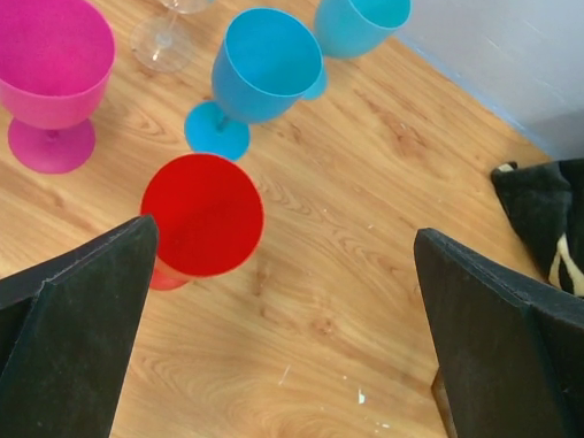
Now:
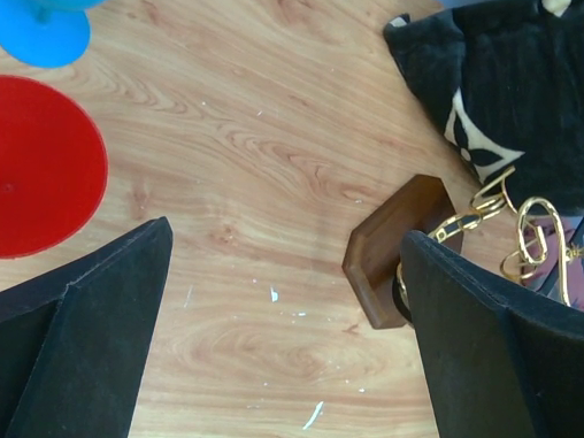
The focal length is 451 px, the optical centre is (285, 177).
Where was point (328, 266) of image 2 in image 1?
[416, 383]
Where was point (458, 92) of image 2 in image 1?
[563, 237]
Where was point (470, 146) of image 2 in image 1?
[576, 293]
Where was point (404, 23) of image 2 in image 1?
[511, 169]
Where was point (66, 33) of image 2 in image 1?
[233, 141]
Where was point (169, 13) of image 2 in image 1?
[309, 136]
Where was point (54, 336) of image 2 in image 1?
on the gripper
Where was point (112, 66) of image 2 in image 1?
[260, 169]
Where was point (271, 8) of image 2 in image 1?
[391, 143]
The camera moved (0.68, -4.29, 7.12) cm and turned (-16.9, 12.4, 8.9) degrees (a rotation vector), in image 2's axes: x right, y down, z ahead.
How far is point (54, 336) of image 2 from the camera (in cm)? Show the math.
In image 1: it moves with the camera, so can't triangulate
Depth ≈ 7.7 cm
